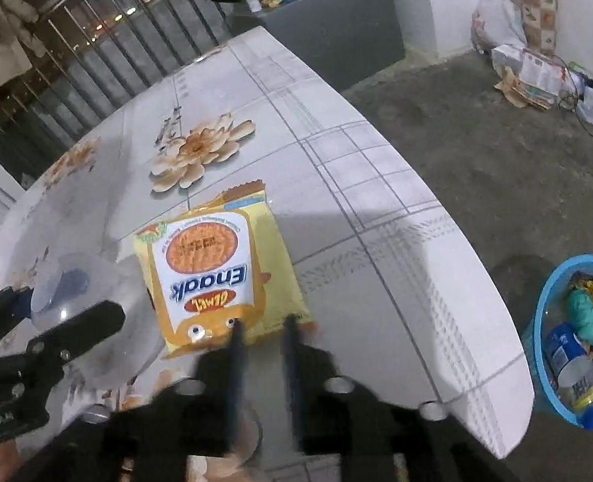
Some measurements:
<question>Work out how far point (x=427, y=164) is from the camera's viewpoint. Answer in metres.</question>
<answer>0.780 metres.</answer>
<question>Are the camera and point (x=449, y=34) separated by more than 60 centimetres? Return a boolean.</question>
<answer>True</answer>
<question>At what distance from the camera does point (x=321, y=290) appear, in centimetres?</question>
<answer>The depth is 15.7 centimetres.</answer>
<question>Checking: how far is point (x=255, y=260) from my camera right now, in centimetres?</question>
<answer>The camera is 16.2 centimetres from point (x=255, y=260).</answer>
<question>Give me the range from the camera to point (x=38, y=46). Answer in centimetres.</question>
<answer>Close to 115.9 centimetres.</answer>
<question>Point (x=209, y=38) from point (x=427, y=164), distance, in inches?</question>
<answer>Close to 77.1 inches.</answer>
